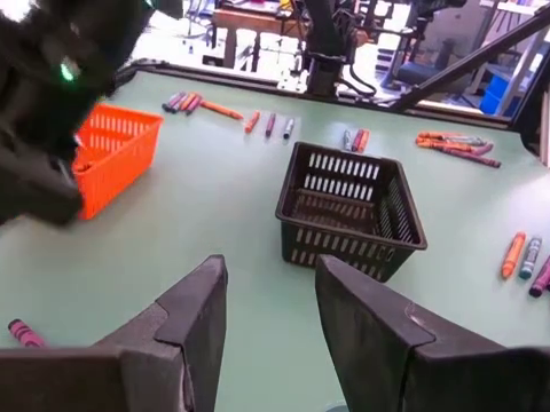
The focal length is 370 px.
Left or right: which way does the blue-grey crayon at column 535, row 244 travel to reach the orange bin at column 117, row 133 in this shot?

left

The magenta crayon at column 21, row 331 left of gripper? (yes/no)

yes

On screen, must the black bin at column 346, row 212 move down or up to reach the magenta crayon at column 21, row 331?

down

